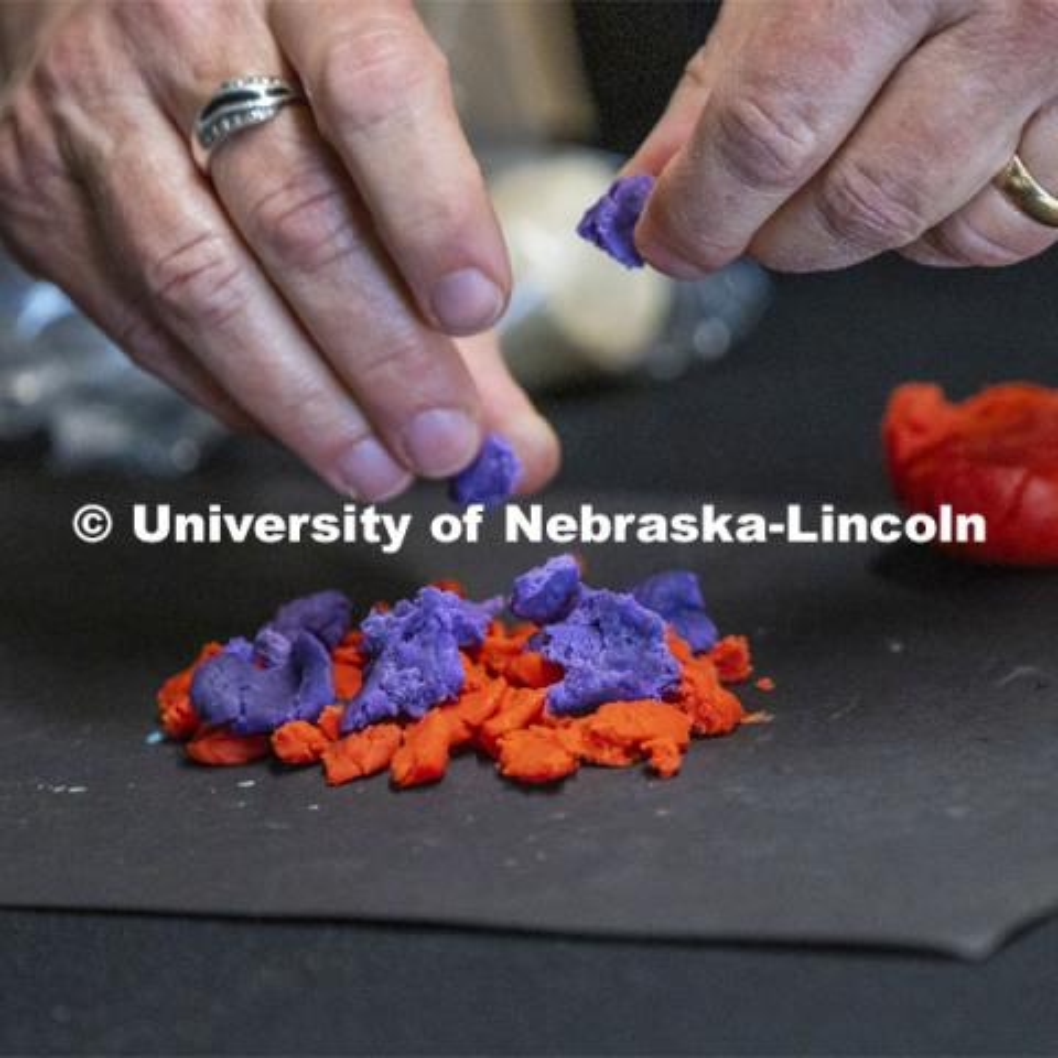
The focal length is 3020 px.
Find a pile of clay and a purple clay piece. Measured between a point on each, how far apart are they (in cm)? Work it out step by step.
Pile of clay: pixel (468, 679), depth ≈ 56.4 cm
Purple clay piece: pixel (415, 655), depth ≈ 56.1 cm
Offset in the image plane ≈ 1.1 cm
Depth offset = 56.4 - 56.1 = 0.3 cm
Total distance = √(offset in the image plane² + depth offset²) = √(1.1² + 0.3²) = 1.1 cm
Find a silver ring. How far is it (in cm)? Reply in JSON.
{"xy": [239, 111], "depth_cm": 59.1}
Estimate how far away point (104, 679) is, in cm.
60.8
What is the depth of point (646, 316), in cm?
87.0
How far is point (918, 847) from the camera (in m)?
0.498
